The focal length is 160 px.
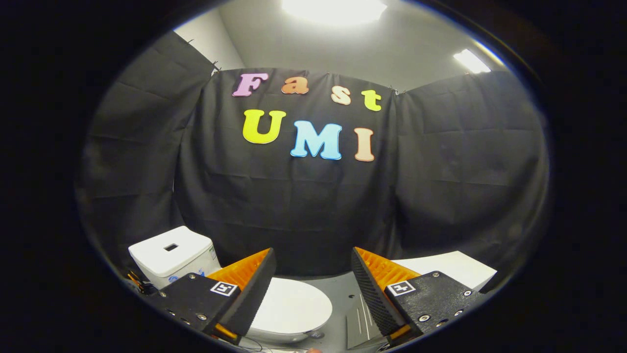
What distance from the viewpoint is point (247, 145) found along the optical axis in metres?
1.06

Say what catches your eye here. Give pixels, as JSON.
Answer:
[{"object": "white flat slab", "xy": [455, 267]}, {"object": "white boxy plastic cistern", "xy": [171, 255]}, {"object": "white oval toilet lid", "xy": [291, 306]}]

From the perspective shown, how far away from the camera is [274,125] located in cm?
111.4

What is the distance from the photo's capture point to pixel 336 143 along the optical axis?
116.9 cm

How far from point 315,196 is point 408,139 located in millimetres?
887

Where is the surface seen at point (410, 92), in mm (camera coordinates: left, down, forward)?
(-879, -990, 1105)

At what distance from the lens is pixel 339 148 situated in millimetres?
1169

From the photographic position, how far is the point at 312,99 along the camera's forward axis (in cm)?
120.1

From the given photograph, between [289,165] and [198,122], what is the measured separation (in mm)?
912

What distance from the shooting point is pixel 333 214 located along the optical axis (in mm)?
1132

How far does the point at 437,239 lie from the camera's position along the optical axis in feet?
2.29

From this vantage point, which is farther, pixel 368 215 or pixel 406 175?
pixel 368 215

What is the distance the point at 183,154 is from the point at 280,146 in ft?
2.64

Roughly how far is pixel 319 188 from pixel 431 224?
800 millimetres

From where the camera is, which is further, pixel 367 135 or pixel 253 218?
pixel 367 135

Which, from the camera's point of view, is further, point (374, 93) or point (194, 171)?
point (374, 93)

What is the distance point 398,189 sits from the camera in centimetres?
107.2

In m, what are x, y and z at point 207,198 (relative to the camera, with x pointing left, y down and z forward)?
(0.810, 0.129, 0.980)
